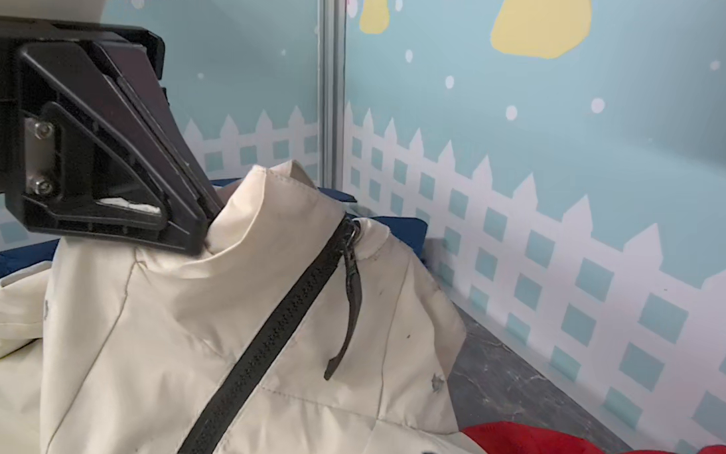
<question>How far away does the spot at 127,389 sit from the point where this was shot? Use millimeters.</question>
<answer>170 mm</answer>
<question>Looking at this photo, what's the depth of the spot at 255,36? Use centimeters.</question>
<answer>67.1 cm</answer>
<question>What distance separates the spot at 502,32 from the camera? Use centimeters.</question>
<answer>49.9 cm</answer>
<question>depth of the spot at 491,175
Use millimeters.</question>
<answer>546 mm</answer>
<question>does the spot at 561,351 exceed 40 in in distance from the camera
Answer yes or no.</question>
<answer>no</answer>
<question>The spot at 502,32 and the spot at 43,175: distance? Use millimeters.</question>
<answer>467 mm</answer>
